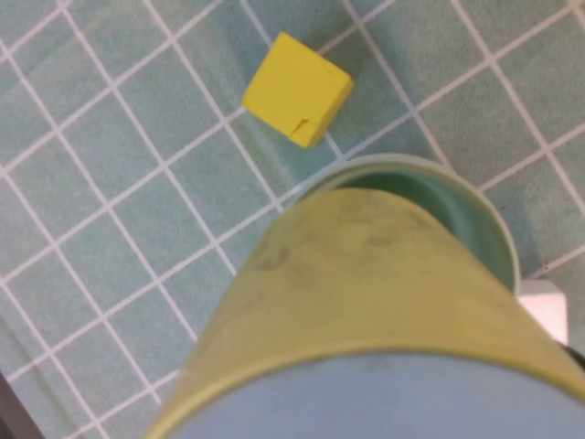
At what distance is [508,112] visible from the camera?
0.252 m

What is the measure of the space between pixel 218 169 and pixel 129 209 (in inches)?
2.15

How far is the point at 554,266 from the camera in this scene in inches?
10.21

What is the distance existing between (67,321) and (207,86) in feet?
0.507

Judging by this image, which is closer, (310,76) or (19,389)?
(310,76)

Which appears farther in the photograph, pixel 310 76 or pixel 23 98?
pixel 23 98

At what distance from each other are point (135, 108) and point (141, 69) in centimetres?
1.9

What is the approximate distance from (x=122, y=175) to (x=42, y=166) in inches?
1.83

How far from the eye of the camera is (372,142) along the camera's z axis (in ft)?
0.871

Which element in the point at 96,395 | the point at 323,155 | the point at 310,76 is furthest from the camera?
the point at 96,395

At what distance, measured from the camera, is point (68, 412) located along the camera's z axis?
0.324m

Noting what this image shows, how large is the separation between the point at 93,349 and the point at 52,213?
0.262 ft

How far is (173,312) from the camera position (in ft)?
0.987

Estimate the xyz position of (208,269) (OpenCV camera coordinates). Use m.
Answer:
(-0.041, 0.022, 0.293)

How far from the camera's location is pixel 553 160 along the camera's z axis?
0.826 ft

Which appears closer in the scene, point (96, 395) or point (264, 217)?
point (264, 217)

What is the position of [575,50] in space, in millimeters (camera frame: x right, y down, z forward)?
(127, -77, 243)

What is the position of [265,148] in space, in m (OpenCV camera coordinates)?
(-0.010, -0.040, 0.276)

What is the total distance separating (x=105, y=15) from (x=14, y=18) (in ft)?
0.175

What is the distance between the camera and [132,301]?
1.000 ft

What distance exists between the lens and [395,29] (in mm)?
256

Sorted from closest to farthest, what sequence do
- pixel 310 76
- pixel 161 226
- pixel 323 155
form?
pixel 310 76, pixel 323 155, pixel 161 226

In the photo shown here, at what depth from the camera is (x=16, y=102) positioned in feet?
0.981
